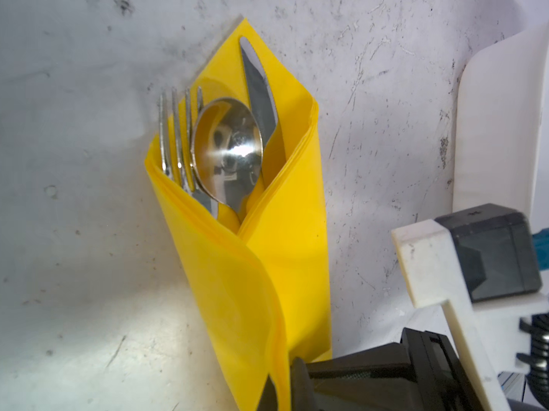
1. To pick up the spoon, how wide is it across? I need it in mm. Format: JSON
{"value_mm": 31}
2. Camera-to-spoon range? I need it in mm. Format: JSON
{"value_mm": 116}
